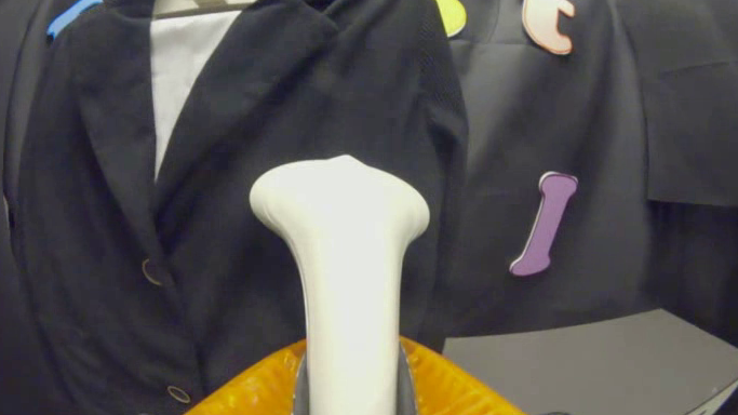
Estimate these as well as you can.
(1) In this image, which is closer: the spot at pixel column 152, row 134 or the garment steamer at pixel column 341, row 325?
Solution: garment steamer at pixel column 341, row 325
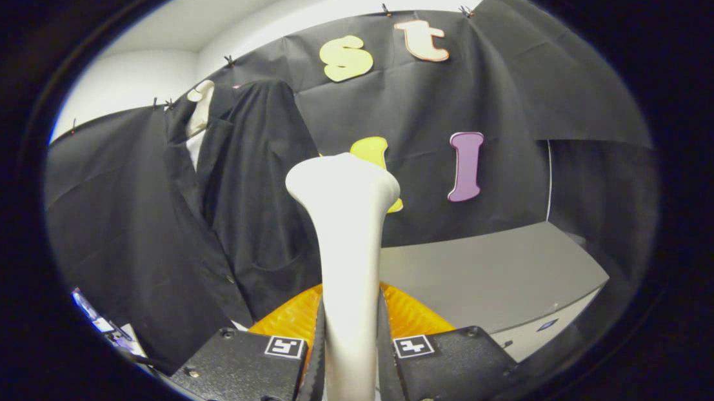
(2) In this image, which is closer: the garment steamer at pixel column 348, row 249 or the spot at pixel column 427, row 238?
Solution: garment steamer at pixel column 348, row 249
